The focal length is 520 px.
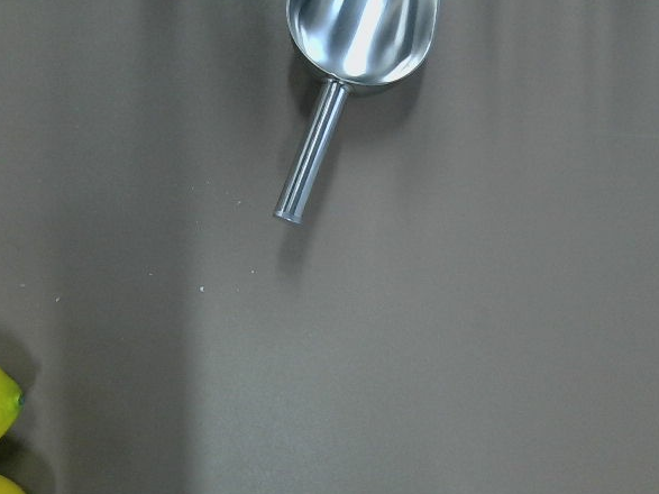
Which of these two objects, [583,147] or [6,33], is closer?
[6,33]

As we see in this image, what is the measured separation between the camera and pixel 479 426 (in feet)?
1.28

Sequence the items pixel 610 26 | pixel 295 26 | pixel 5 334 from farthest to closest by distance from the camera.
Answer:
1. pixel 610 26
2. pixel 5 334
3. pixel 295 26

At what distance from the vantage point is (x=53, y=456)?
36.2cm

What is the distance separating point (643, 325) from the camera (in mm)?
399

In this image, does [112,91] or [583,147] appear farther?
[583,147]

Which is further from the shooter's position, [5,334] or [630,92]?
[630,92]

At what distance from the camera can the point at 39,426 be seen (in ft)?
1.18

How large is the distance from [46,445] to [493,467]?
0.32 meters

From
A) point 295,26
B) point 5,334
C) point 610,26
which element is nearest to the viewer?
point 295,26

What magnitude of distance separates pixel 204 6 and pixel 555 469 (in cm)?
42.8

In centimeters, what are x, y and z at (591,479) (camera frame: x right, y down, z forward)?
(20.0, 17.9, 39.9)

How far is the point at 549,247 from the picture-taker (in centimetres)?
39.0

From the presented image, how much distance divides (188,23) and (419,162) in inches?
7.52

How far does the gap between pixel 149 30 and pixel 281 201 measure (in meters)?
0.16

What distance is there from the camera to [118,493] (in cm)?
36.7

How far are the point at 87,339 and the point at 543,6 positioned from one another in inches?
16.14

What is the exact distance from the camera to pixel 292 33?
324 millimetres

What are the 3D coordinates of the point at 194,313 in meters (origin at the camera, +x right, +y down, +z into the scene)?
(-0.095, 0.047, 0.368)

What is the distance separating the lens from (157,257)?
0.36 meters

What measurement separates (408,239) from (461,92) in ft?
0.38

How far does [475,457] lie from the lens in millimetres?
390

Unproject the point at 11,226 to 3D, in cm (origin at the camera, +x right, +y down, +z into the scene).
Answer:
(-21.7, -1.4, 35.4)
